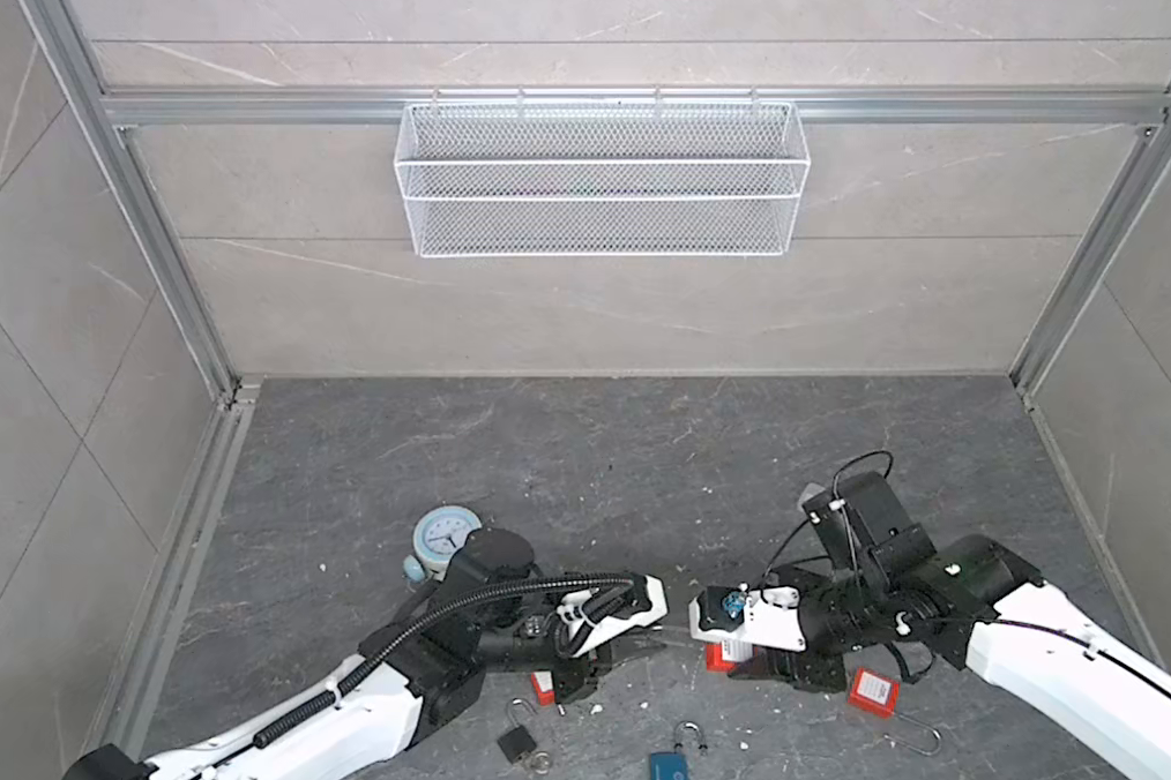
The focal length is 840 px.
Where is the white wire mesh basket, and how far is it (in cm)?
(521, 175), 91.9 cm
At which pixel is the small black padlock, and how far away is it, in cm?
(517, 742), 89.3 cm
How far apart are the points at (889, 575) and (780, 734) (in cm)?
36.1
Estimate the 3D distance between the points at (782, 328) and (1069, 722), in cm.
77.8
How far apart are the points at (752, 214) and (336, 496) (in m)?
0.633
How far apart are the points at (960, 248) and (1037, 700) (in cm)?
74.7
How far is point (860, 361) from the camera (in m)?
1.261
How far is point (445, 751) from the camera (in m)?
0.886
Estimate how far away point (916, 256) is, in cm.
111.2
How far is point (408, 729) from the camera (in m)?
0.588
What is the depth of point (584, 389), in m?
1.229
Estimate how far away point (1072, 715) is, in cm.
50.7
